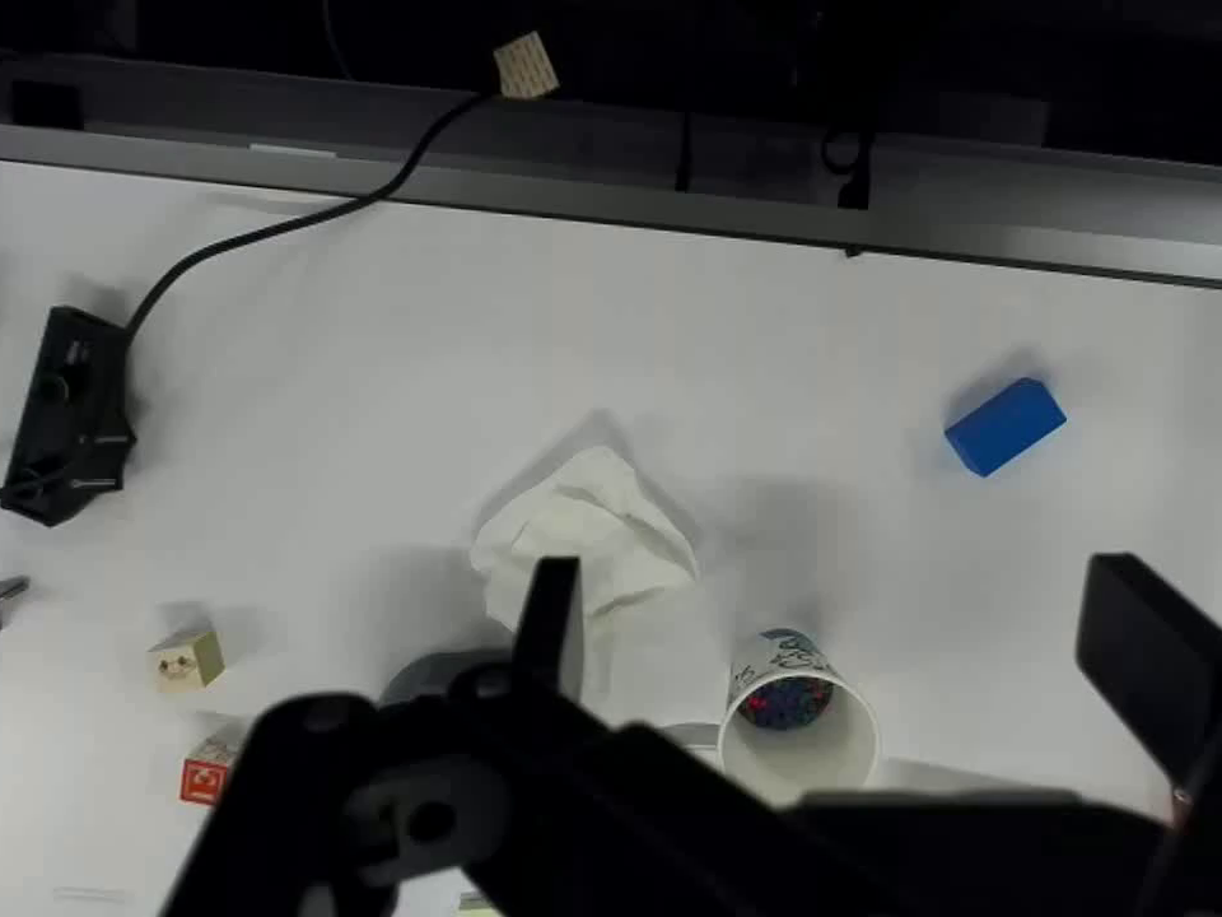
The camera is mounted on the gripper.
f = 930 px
estimated width of the blue block located at <1018, 415>: 3.8 cm.
the blue block located at <1018, 415> longest visible dimension: 6.4 cm.
3D dist the blue block located at <1018, 415> to the white tissue located at <583, 517>: 27.9 cm.
